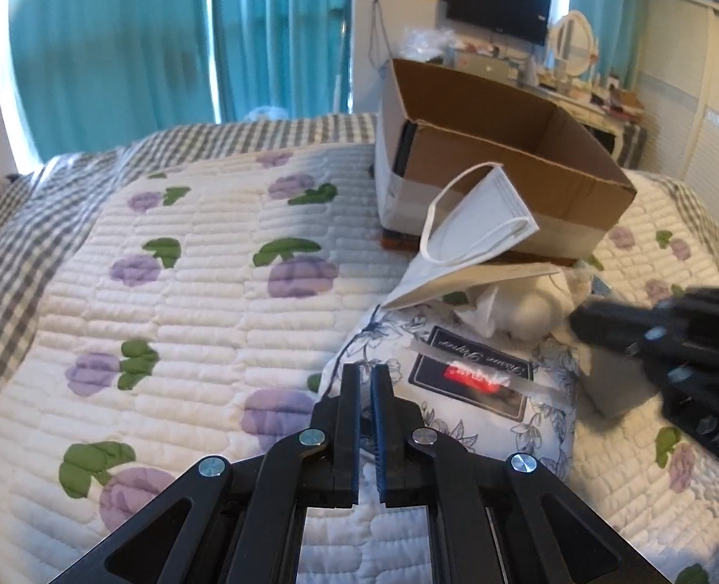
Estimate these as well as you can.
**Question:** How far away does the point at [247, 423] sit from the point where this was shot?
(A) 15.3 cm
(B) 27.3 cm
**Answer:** A

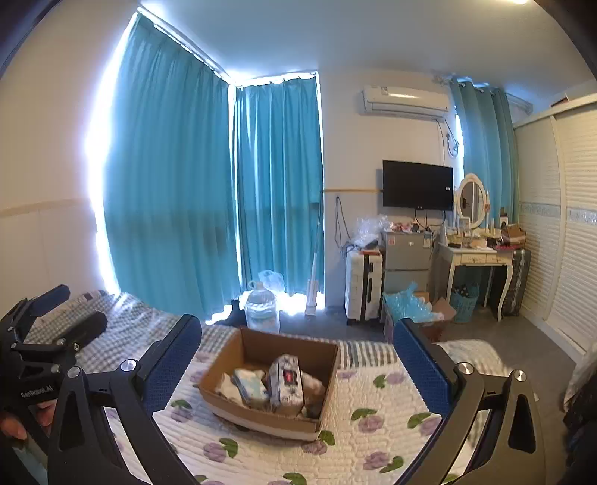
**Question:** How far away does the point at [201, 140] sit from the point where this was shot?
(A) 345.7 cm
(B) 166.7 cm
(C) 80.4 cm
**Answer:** B

